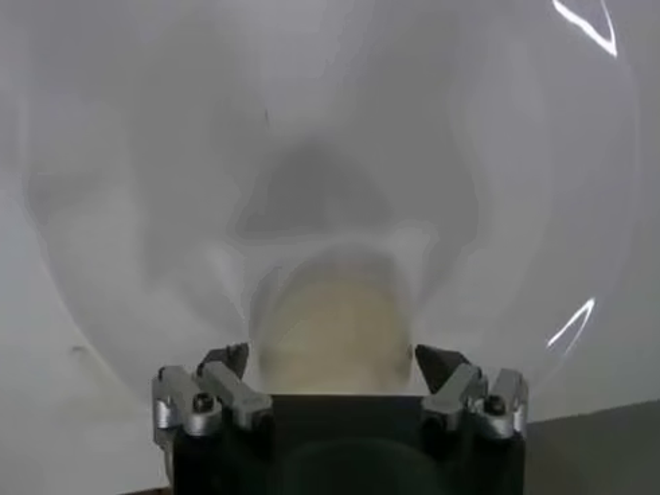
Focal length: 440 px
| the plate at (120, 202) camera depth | 221 millimetres |
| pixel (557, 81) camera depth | 260 millimetres |
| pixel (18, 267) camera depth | 219 millimetres |
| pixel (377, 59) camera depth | 241 millimetres |
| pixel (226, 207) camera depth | 234 millimetres |
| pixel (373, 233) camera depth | 252 millimetres |
